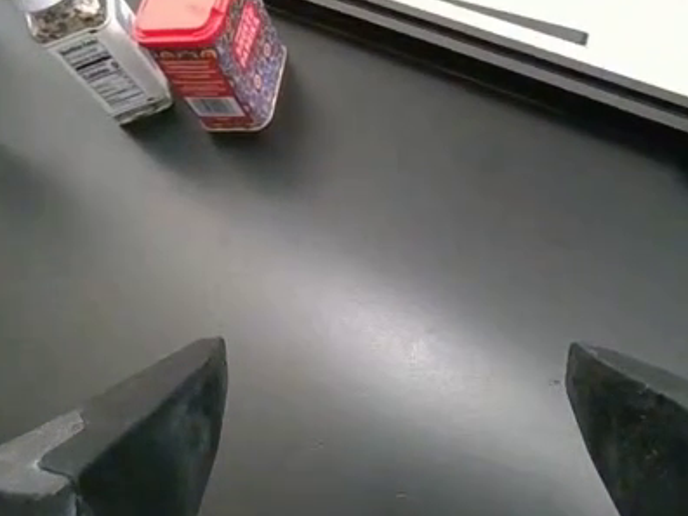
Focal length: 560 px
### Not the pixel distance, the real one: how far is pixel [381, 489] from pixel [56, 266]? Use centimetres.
23.2 centimetres.

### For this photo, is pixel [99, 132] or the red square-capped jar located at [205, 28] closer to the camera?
The red square-capped jar located at [205, 28].

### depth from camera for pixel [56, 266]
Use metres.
0.341 metres.

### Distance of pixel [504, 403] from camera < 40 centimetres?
Yes.

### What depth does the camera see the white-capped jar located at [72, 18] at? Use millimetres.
297 millimetres.

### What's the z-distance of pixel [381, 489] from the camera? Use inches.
10.1 inches.

